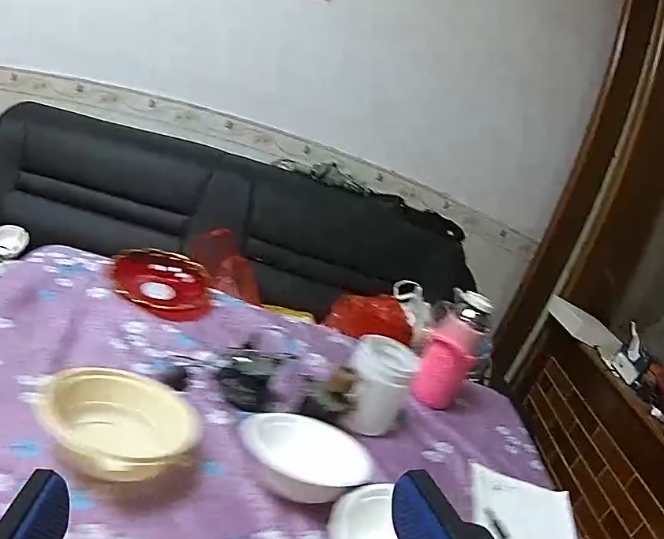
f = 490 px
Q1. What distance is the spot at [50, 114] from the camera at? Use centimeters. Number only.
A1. 145.4

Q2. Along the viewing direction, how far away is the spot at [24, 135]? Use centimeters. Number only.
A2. 137.0

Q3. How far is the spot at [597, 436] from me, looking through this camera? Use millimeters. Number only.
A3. 1126

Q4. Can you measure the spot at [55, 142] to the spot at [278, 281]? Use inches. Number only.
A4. 35.1

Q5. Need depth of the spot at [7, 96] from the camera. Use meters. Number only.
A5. 1.512

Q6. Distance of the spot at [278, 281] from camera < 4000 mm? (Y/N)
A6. Y

